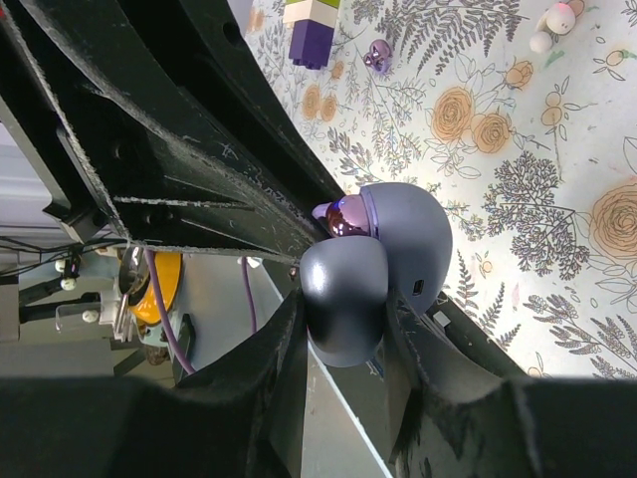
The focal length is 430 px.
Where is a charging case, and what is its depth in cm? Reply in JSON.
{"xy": [410, 239], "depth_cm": 13.1}
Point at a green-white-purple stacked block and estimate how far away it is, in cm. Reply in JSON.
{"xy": [313, 25], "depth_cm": 43.9}
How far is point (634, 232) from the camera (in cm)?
21.9
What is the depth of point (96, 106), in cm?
12.8
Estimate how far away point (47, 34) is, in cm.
11.0
